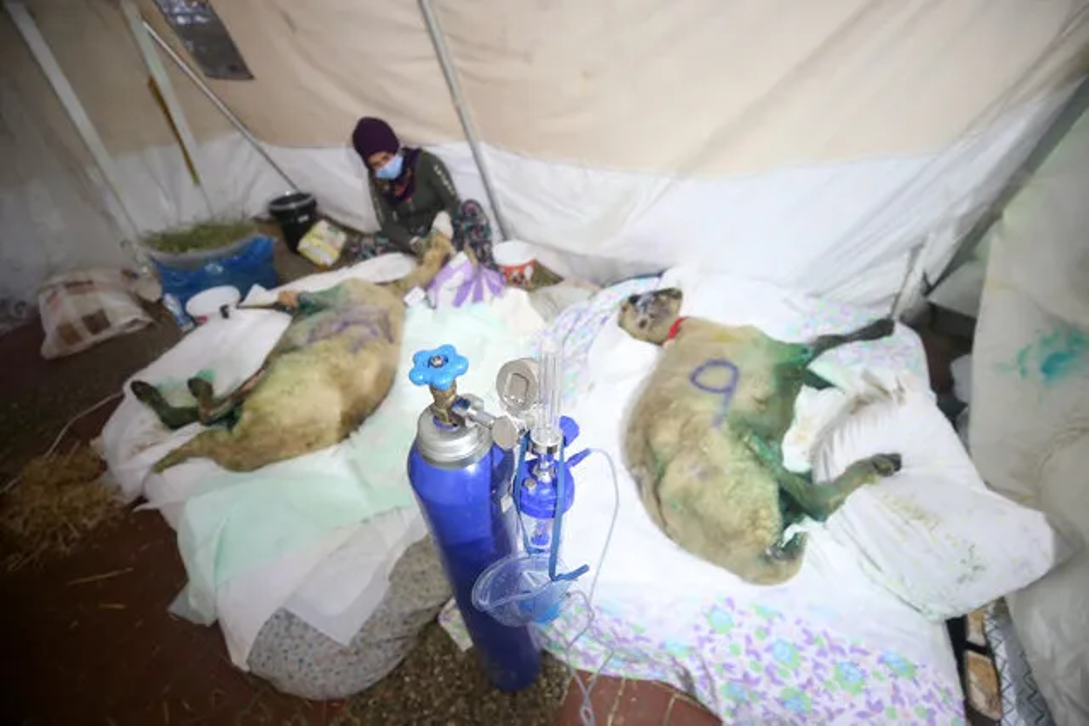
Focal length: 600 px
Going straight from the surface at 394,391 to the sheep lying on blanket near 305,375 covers thirty centimetres.
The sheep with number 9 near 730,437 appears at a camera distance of one hundred forty centimetres.
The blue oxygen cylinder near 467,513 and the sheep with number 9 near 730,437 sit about seventy centimetres from each other.
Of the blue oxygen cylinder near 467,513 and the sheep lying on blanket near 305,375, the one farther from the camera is the sheep lying on blanket.
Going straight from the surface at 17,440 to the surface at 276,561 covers one hundred forty-eight centimetres.
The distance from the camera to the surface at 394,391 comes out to one hundred ninety-three centimetres.
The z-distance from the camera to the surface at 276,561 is one hundred fifty-five centimetres.
